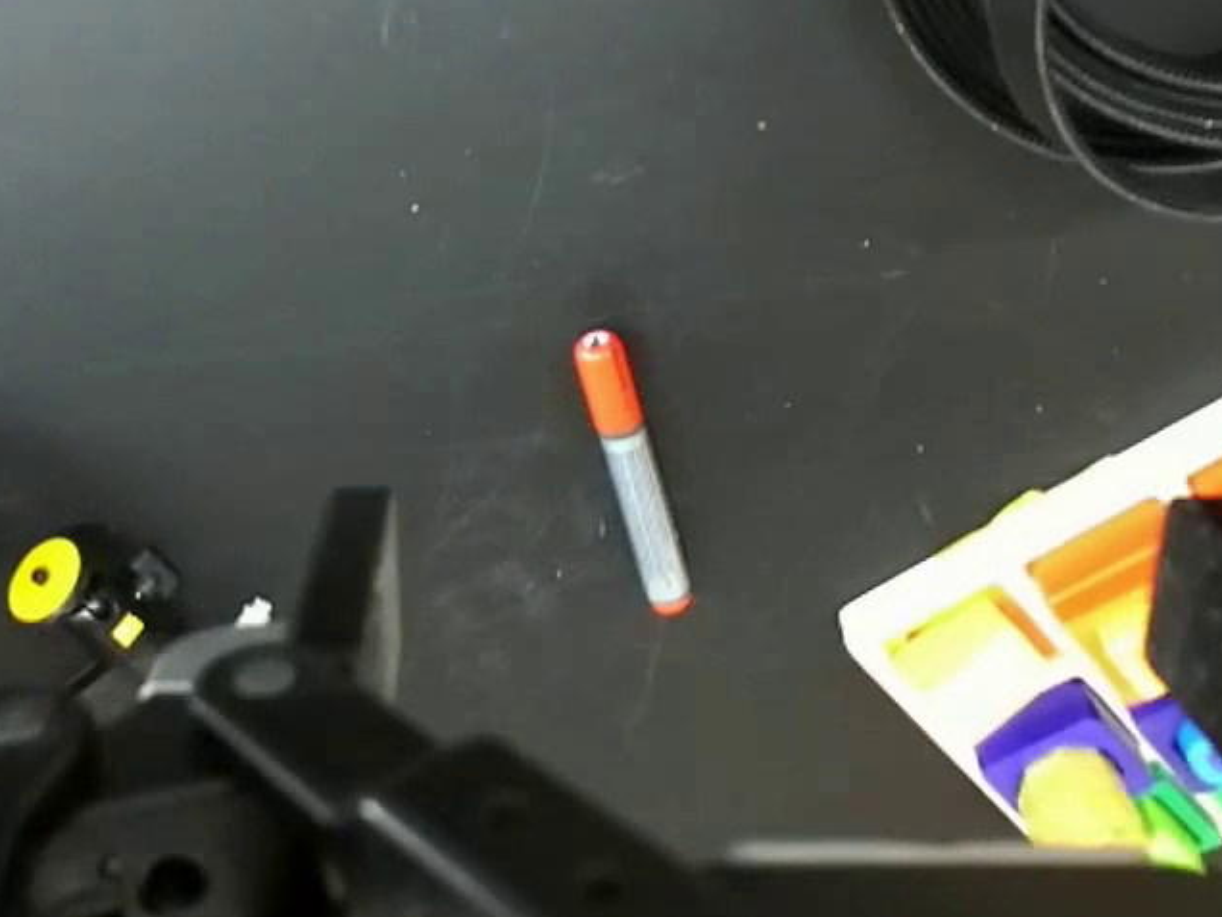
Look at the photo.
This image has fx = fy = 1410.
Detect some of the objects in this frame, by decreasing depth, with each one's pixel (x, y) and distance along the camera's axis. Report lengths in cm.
- colorful plastic block: [1071, 796], 58.2 cm
- colorful plastic block: [1067, 714], 57.5 cm
- yellow and black knob: [112, 593], 56.9 cm
- red and gray marker: [602, 366], 50.7 cm

